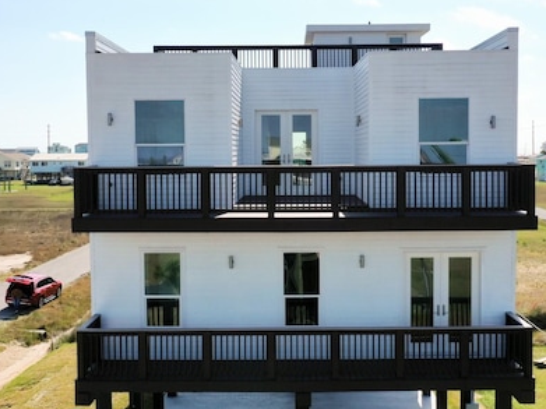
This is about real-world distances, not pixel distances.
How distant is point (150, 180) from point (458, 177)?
615cm

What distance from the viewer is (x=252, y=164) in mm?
13108

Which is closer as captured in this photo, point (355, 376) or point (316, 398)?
point (355, 376)

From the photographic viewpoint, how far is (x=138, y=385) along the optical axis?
958 centimetres

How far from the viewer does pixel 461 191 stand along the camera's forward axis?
10131 millimetres

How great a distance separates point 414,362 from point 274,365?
262cm

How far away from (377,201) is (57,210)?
194 ft

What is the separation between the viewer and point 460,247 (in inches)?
400

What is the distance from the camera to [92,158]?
1124 centimetres

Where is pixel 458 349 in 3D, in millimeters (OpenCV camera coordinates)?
(3470, 2703, 9940)

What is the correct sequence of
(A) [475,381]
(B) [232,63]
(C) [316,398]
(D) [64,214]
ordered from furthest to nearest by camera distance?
(D) [64,214] → (C) [316,398] → (B) [232,63] → (A) [475,381]

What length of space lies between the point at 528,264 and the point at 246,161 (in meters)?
25.8

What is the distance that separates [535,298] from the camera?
2523 cm

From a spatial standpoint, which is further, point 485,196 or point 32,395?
point 32,395

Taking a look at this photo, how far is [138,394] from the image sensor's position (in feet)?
37.3

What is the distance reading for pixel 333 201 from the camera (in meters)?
9.53

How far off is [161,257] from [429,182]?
553 centimetres

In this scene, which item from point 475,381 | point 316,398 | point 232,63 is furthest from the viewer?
point 316,398

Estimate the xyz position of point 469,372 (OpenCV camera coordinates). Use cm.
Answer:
(352, 298, 952)

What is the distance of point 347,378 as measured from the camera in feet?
30.8

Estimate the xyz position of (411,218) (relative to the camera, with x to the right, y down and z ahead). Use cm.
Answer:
(247, 24, 943)

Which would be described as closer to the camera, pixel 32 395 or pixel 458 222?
pixel 458 222

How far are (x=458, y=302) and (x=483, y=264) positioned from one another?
877mm
